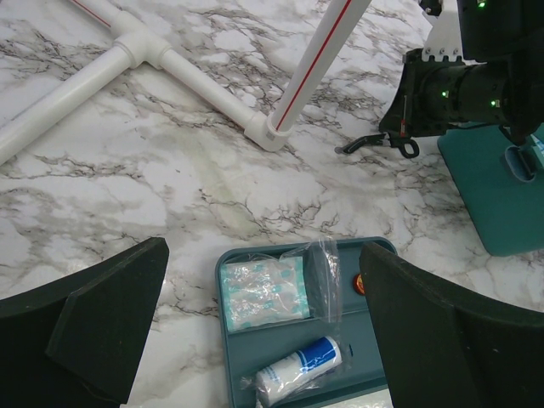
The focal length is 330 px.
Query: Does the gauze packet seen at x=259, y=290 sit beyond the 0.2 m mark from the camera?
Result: yep
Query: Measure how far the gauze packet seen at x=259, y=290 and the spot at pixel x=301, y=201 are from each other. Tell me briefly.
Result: Around 0.124 m, point to point.
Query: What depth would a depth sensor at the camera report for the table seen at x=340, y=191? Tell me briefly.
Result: 0.433 m, roughly.
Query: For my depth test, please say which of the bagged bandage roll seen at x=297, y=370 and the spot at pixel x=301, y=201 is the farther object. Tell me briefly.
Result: The spot at pixel x=301, y=201 is the farther one.
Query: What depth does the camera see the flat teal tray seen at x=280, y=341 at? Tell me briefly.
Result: It's about 0.337 m away.
